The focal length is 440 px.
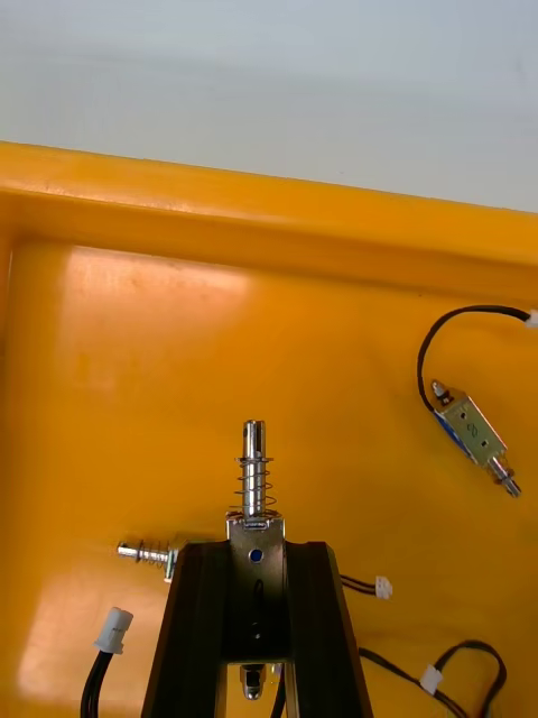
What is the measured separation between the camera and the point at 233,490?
20.0 cm

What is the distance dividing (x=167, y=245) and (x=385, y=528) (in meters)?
0.157

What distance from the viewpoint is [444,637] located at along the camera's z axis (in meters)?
0.201

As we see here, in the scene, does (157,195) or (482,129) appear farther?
(482,129)

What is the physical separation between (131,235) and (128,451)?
0.316 feet

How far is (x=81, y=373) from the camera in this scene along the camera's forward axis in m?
0.199

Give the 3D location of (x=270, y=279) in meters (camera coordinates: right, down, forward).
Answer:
(0.005, -0.030, 0.196)

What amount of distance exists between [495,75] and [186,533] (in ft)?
0.814

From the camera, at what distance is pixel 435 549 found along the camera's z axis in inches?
7.85

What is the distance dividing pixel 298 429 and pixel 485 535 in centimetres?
9.9

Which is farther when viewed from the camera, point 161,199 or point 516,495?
point 516,495

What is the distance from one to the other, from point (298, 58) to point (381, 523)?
0.694ft

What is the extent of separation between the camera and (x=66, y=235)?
182 mm

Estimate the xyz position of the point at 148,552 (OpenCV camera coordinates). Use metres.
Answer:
(-0.048, 0.090, 0.192)

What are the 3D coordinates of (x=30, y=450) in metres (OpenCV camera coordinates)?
(-0.104, 0.047, 0.201)

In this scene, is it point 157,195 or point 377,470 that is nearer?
point 157,195

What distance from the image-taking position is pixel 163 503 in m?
0.201

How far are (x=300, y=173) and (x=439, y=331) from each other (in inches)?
3.69

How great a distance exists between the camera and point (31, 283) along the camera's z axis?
0.198m

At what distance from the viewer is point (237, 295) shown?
196mm

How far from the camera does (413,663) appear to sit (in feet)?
0.663
